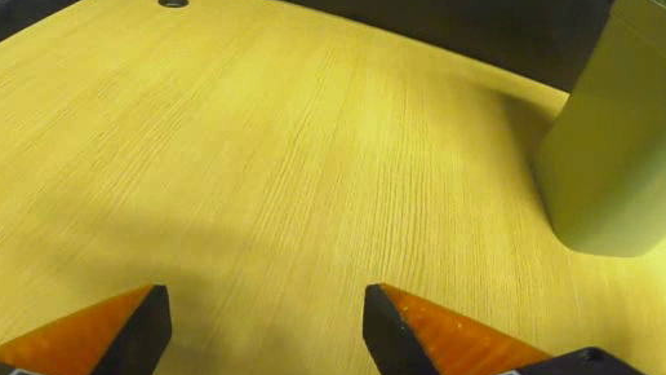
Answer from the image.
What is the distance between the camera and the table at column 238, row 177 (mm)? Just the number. 373
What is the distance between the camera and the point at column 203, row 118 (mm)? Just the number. 416
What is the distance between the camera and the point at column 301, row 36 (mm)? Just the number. 618
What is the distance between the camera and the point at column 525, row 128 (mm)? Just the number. 602
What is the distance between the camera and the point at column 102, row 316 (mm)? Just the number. 122
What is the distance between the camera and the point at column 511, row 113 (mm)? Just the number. 629
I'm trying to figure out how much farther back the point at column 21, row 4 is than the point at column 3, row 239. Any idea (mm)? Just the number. 314
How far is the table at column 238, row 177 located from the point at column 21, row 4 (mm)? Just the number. 660
